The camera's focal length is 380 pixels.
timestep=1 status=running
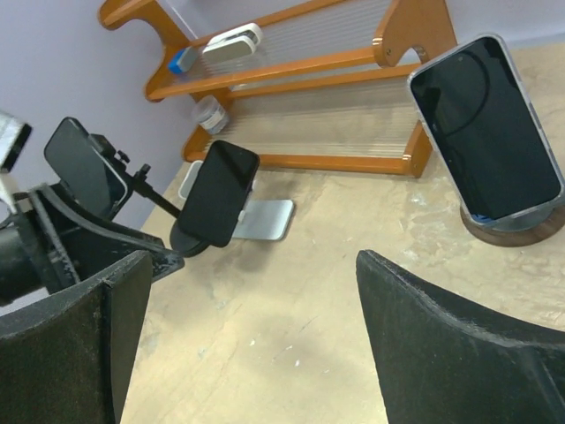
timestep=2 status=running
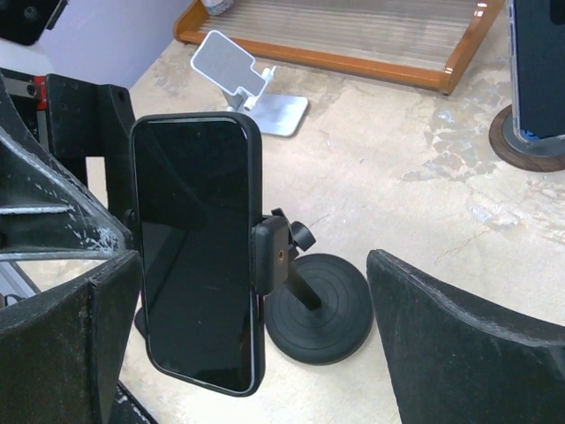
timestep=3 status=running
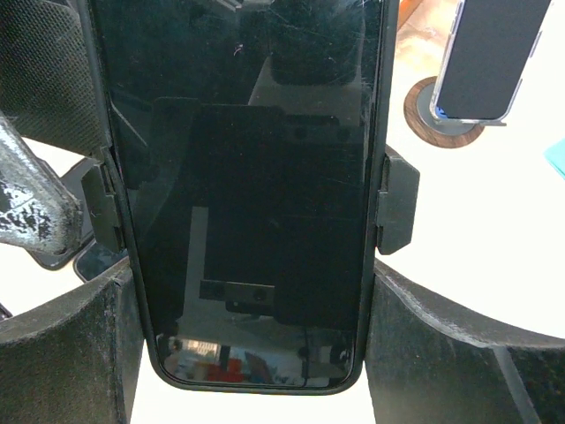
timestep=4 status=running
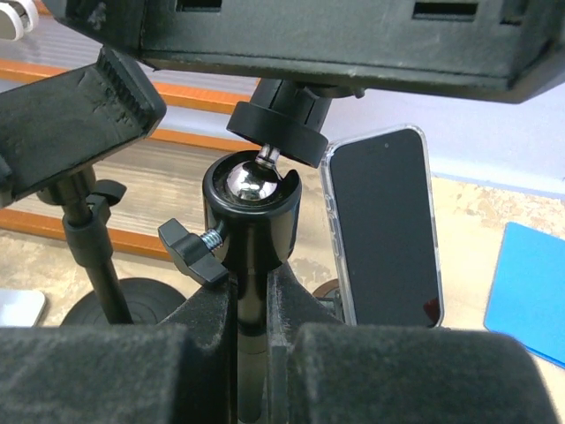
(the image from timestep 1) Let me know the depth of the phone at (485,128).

32.3 centimetres

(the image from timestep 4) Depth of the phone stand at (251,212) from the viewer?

9.7 centimetres

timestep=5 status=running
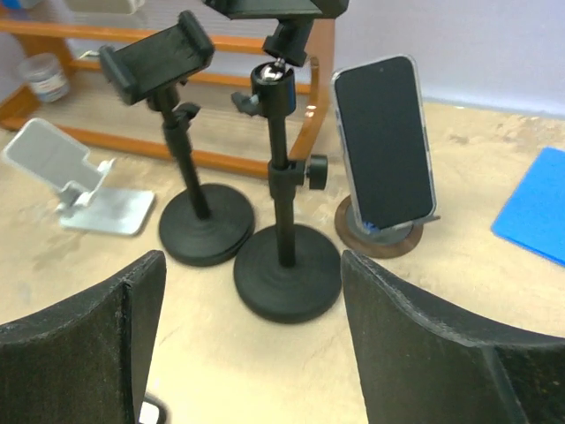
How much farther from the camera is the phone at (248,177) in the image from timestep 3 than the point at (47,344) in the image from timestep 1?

3.2 centimetres

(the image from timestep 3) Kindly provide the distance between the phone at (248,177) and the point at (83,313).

5.2 centimetres

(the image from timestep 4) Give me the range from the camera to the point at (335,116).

49.0 centimetres

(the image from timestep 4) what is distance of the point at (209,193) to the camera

10.0 centimetres

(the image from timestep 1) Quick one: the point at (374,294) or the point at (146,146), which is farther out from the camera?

The point at (146,146)

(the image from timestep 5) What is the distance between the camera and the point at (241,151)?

51.8 centimetres

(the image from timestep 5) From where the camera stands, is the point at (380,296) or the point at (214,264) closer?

The point at (380,296)

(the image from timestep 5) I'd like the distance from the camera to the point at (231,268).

40.6 centimetres

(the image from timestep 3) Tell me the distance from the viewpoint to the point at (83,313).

8.2 centimetres

